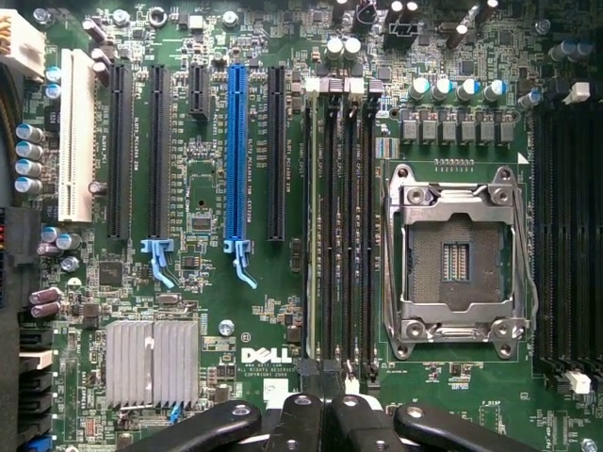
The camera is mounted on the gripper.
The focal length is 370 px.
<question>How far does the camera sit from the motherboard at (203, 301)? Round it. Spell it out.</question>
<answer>Twenty centimetres</answer>
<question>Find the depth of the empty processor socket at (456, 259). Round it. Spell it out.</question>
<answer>Twenty centimetres</answer>
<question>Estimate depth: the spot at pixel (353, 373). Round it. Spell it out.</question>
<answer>Nineteen centimetres</answer>
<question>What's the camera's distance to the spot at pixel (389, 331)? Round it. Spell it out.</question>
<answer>Twenty centimetres</answer>
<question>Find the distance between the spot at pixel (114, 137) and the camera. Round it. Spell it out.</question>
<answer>Nineteen centimetres</answer>
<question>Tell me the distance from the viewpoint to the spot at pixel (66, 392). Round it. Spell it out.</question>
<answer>Nineteen centimetres</answer>
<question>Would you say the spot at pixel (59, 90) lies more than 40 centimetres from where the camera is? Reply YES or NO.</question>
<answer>NO</answer>
